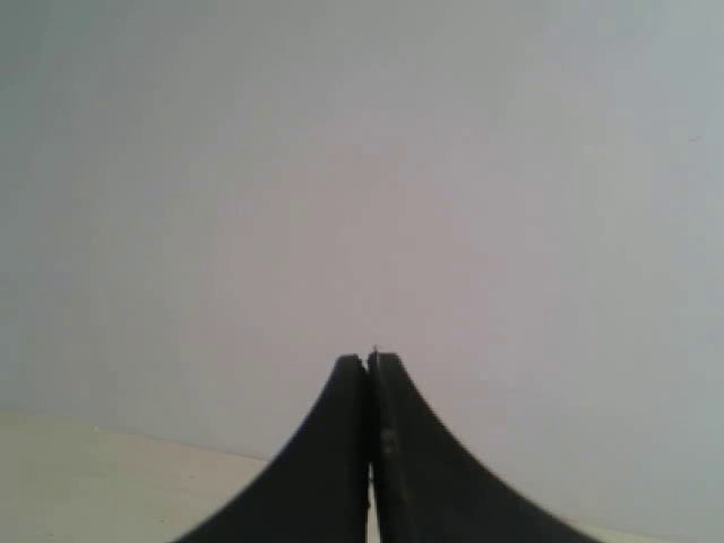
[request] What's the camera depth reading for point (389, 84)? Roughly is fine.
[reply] 61 centimetres.
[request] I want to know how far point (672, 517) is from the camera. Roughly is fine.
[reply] 75 centimetres.
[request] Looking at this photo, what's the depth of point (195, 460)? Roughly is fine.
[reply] 64 centimetres.
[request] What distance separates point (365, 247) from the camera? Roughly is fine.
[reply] 65 centimetres.
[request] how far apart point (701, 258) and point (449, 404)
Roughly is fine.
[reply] 36 centimetres.
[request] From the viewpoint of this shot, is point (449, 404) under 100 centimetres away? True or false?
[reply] True.
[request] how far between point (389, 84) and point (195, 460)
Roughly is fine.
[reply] 48 centimetres.
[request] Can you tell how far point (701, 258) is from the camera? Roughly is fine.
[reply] 70 centimetres.
